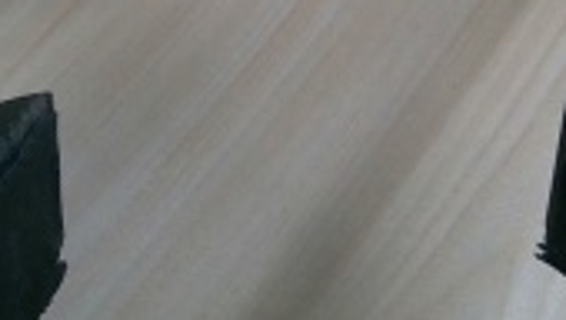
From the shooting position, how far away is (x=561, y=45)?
193mm

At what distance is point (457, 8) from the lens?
194 millimetres

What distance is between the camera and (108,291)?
0.521ft

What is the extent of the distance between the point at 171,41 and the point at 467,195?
8.2 centimetres

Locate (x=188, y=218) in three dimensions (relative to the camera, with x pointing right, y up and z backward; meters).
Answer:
(-0.022, -0.013, -0.166)

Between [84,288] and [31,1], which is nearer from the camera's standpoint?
[84,288]

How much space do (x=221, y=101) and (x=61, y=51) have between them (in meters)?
0.04

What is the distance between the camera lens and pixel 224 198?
0.554 feet

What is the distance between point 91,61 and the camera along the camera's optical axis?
17.8 centimetres

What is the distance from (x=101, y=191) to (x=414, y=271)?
0.07m

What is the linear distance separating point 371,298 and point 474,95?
0.193 ft

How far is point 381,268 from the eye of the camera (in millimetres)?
166

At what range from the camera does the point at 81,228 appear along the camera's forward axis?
6.43 inches

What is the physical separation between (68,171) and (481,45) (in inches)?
4.32

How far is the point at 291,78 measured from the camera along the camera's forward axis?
182 mm

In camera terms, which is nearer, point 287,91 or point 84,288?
point 84,288

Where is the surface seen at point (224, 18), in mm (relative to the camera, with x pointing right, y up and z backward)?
(-15, 37, -186)

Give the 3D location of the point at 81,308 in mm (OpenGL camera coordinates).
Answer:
(-44, -32, -157)

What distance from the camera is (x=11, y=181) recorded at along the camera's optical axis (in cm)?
8.3
